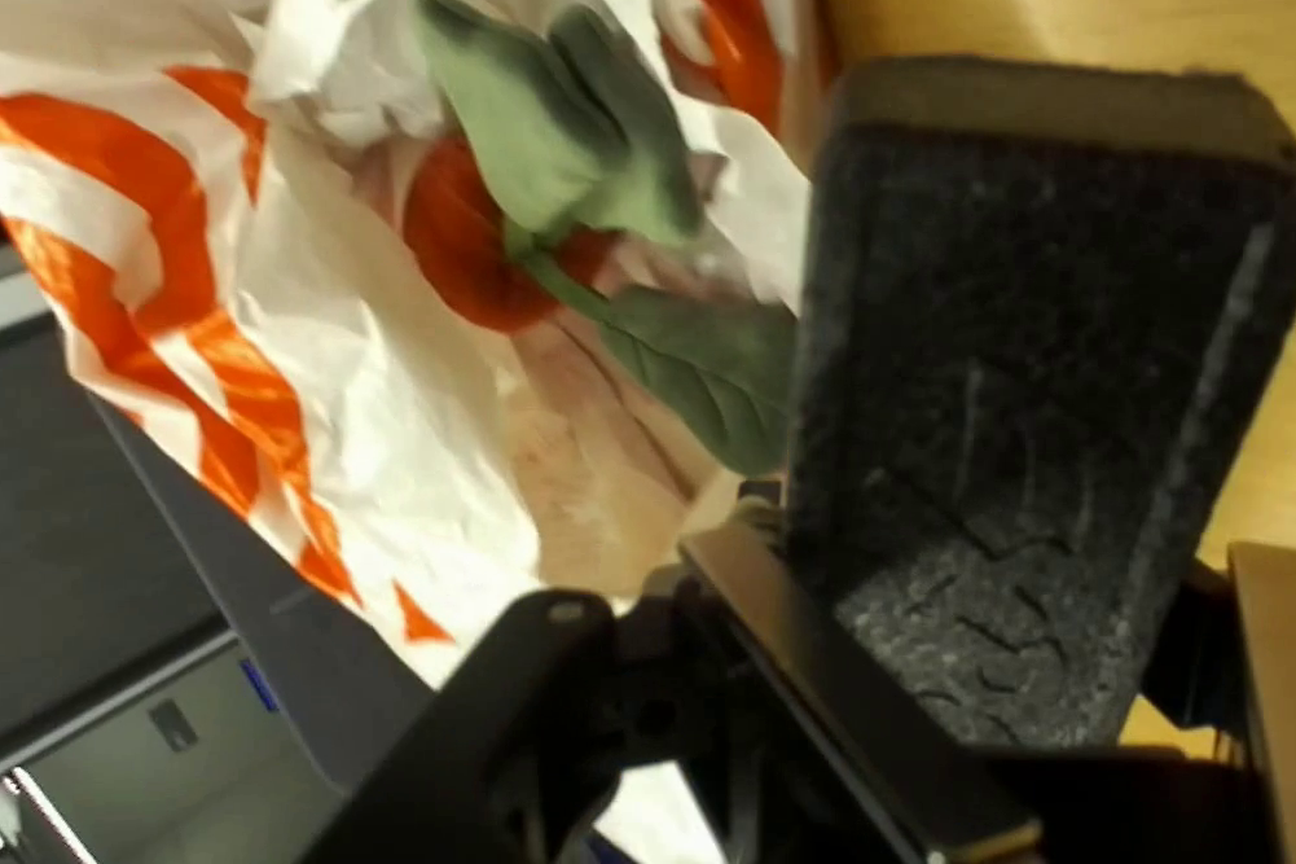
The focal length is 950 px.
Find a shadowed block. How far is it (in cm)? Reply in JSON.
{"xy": [1031, 386], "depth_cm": 10.5}
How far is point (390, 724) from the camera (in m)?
0.794
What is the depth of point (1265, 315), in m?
0.096
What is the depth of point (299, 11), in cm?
26.2
